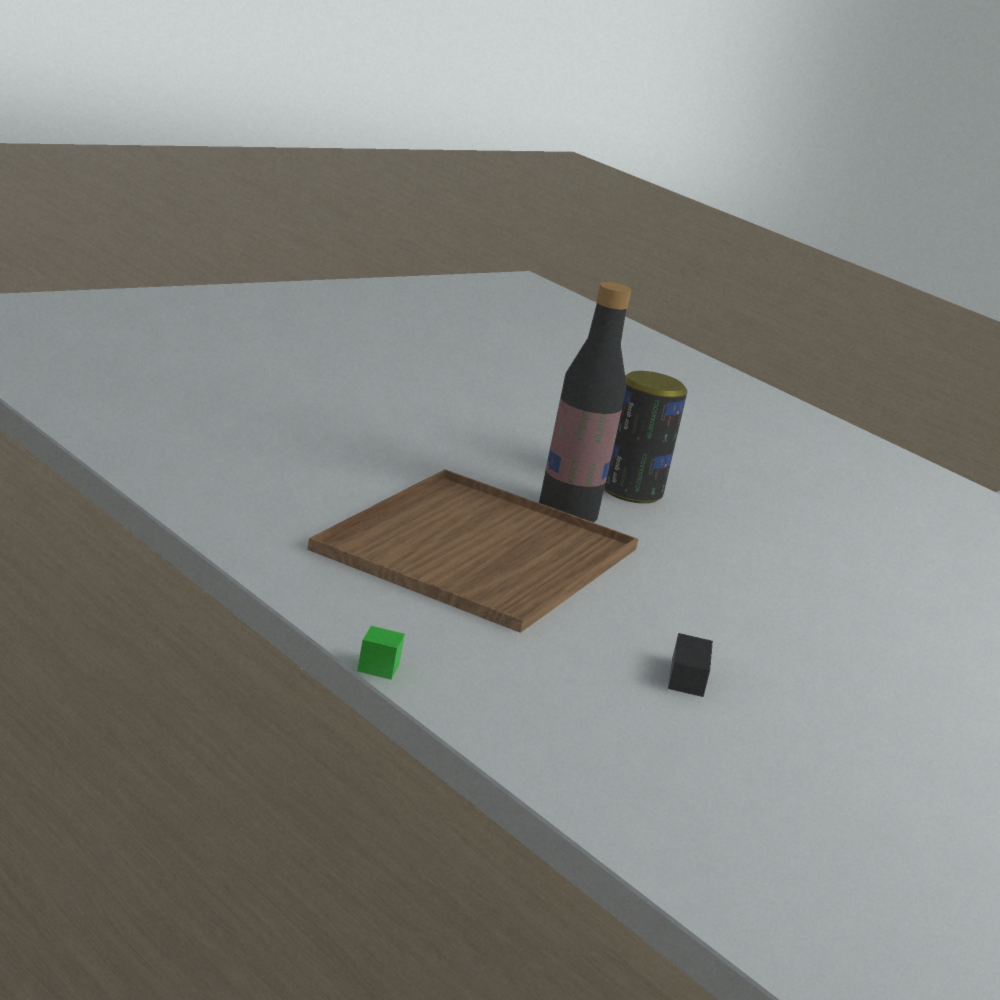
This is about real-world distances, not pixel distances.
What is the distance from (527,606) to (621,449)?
32.0 cm

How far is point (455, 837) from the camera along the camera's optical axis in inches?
106.79

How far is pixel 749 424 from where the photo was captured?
217.9 cm

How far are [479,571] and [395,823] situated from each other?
116.8cm

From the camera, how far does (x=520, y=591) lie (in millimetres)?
1610

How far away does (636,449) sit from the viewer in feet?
6.054

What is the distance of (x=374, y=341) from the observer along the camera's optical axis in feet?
7.257

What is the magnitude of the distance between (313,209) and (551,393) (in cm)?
408.1

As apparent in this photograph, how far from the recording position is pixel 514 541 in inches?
67.38

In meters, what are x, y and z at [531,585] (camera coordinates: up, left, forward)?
(-0.075, -0.028, 1.626)

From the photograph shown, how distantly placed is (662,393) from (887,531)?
299mm

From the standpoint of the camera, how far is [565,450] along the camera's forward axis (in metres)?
1.764

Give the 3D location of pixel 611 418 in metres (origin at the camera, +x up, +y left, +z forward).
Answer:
(0.077, -0.106, 1.754)

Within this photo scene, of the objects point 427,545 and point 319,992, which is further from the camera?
point 319,992

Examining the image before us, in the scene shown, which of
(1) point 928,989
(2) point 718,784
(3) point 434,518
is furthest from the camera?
(3) point 434,518

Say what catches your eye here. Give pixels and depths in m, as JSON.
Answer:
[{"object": "tray", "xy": [476, 548], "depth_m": 1.680}, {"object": "bottle", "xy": [589, 412], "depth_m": 1.744}]

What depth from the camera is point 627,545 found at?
173.1cm

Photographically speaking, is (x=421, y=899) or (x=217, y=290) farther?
(x=421, y=899)
